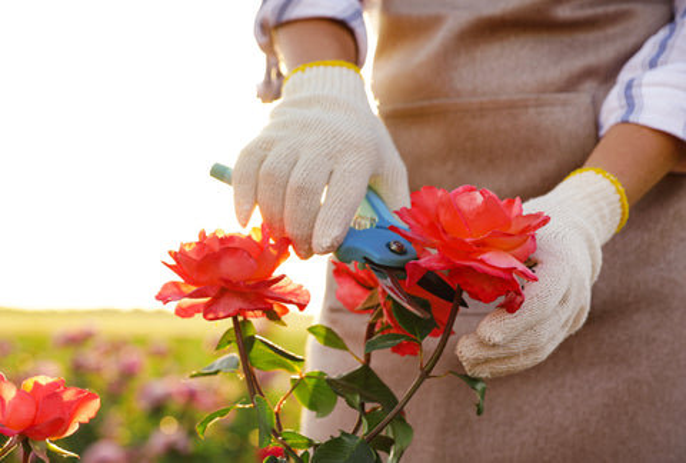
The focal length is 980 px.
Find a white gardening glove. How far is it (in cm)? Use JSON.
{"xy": [556, 276], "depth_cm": 72.4}
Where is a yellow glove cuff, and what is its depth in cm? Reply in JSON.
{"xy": [323, 63], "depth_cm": 89.0}
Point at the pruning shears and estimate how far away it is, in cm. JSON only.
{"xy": [376, 247], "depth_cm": 71.5}
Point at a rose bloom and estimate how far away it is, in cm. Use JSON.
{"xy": [232, 277], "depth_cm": 65.0}
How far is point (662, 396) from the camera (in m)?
0.87
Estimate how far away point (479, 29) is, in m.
0.96
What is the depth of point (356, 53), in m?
0.97
